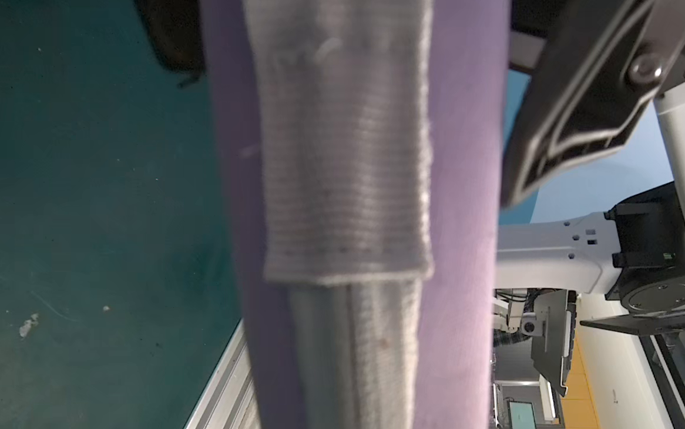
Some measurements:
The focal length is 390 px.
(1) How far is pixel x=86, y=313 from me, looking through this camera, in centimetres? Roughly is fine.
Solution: approx. 23cm
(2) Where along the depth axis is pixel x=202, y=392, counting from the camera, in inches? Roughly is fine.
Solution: approx. 12in
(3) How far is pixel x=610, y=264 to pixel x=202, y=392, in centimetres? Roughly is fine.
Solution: approx. 37cm
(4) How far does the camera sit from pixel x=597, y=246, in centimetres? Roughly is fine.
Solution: approx. 35cm
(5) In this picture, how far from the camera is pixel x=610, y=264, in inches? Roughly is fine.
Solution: approx. 13in
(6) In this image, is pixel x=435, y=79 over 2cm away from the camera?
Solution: yes
